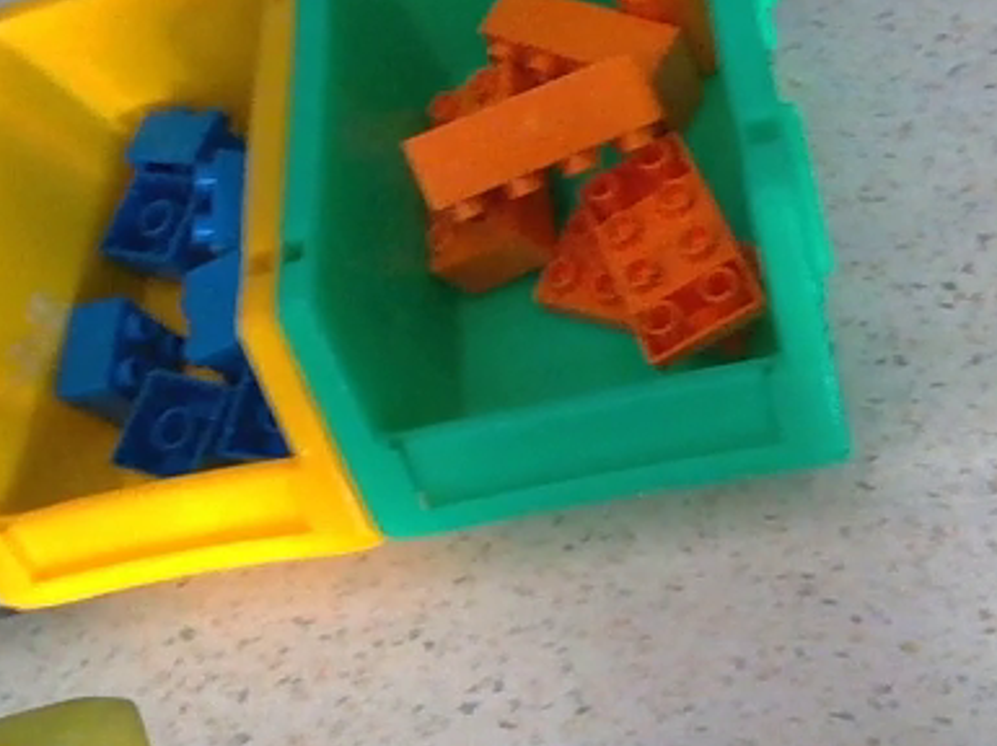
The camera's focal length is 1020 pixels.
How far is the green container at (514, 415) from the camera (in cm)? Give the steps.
Real span: about 12.0 cm
Edge pixels: (285, 212), (786, 103)
Span in pixels = sqrt((786 - 285)^2 + (212 - 103)^2) = 513 px
Distance from the camera = focal length * real span / span in pixels = 1020 * 12.0 / 513 = 23.9 cm
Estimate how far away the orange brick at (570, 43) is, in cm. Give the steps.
Real span: about 6.8 cm
Edge pixels: (489, 18), (701, 85)
Span in pixels = sqrt((701 - 489)^2 + (85 - 18)^2) = 222 px
Distance from the camera = focal length * real span / span in pixels = 1020 * 6.8 / 222 = 31.2 cm
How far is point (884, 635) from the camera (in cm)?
24.2
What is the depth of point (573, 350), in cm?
29.3
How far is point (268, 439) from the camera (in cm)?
28.9
